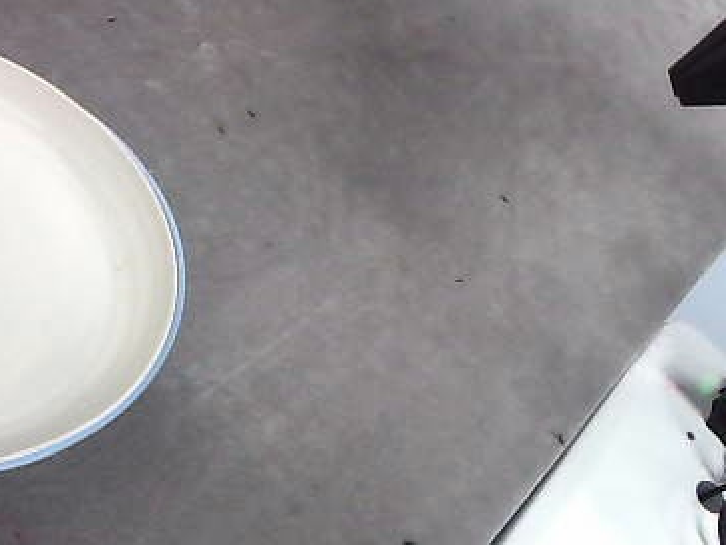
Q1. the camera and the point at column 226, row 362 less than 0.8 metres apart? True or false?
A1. True

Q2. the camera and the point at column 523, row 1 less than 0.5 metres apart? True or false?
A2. False

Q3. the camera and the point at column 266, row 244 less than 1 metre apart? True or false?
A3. True

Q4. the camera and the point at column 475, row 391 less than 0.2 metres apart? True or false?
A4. False

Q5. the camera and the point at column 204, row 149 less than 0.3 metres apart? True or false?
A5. False

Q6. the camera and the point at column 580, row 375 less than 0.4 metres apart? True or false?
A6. False

